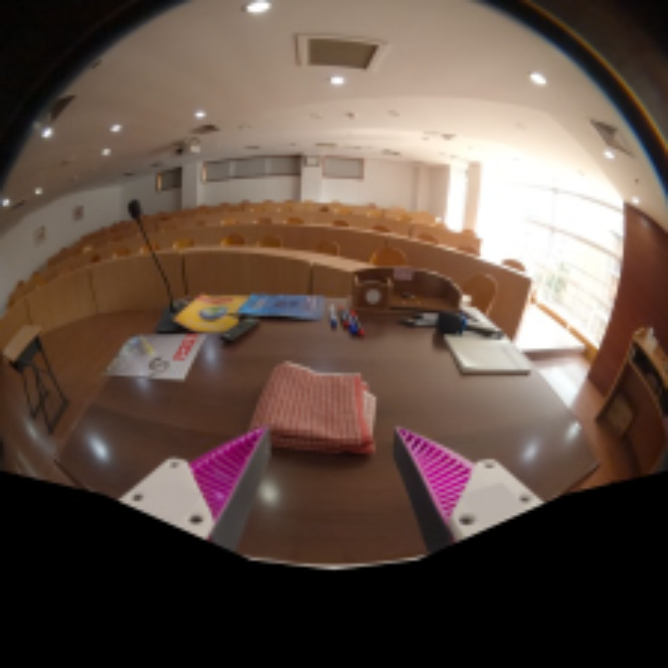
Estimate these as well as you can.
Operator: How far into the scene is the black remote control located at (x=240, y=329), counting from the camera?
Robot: 699 mm.
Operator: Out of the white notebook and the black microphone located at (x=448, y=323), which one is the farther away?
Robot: The black microphone.
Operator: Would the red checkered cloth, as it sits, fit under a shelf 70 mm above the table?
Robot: Yes.
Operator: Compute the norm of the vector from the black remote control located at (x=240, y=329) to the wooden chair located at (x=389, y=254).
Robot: 2430 mm.
